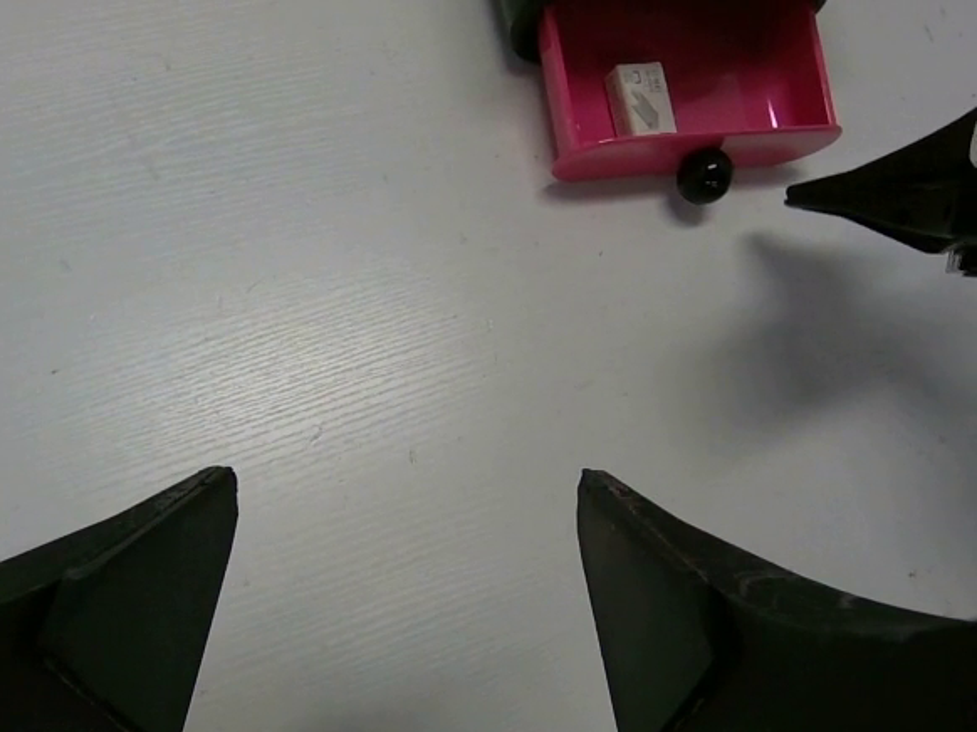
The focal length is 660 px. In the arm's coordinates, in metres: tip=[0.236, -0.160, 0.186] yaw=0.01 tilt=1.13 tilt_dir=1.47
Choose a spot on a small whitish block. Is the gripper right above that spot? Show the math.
Small whitish block: pixel (638, 96)
Spot straight below the gripper: (332, 525)
Error right in the image ≈ 0.158 m
Error up in the image ≈ 0.238 m
Image right, in the arm's axes = (cos(yaw), sin(yaw)) = (cos(0.01), sin(0.01)) = (1.000, 0.010)
Image up, in the arm's axes = (-sin(yaw), cos(yaw)) = (-0.010, 1.000)
Move = error right × image right + error up × image up = 0.158 × (1.000, 0.010) + 0.238 × (-0.010, 1.000) = (0.156, 0.240) m
New position = tip + move = (0.236, -0.160) + (0.156, 0.240) = (0.392, 0.080) m
Distance to move = √(0.156² + 0.240²) = 0.286 m
Lined up (within 0.02 m)? 0.286 ≥ 0.02, so no
